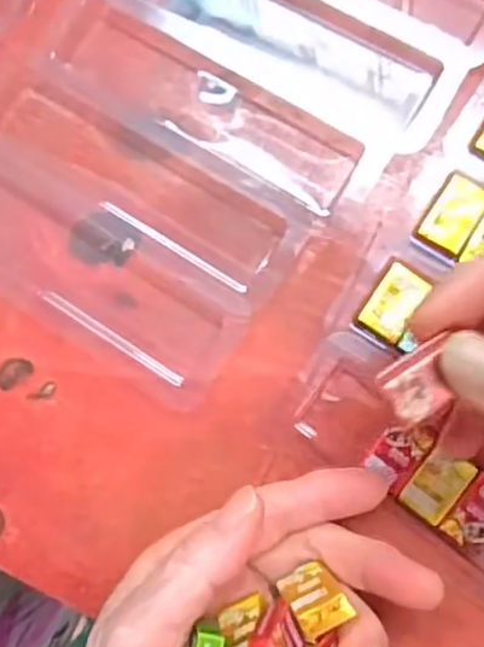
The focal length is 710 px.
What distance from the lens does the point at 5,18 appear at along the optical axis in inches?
11.14

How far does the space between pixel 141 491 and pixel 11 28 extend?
188 mm

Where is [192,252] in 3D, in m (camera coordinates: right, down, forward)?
(-0.019, -0.026, 0.267)

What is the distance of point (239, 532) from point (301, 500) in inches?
1.29

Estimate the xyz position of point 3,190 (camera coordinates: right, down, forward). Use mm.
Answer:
(-93, -52, 275)

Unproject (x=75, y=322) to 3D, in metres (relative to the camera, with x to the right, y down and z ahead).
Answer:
(-0.063, 0.000, 0.267)

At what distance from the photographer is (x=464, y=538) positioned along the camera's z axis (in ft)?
0.788

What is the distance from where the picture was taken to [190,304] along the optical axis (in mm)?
264

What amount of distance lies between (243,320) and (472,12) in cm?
14.3

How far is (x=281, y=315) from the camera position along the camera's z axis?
0.260 metres

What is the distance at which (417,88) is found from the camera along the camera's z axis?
26.7 cm

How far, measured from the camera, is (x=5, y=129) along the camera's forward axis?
0.279 metres

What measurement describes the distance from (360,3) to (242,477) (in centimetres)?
18.5

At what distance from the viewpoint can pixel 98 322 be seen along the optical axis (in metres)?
0.267

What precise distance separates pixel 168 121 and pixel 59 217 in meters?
0.056

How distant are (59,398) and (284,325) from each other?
8.9cm

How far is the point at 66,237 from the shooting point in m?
0.273

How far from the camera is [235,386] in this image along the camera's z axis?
25.7 cm
